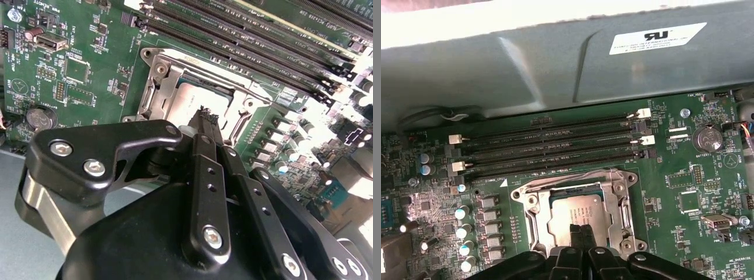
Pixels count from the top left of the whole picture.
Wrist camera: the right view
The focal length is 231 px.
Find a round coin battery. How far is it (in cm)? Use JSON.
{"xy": [707, 139], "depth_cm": 18.4}
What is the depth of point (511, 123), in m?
0.188
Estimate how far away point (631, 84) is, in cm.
14.7
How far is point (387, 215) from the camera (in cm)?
18.1
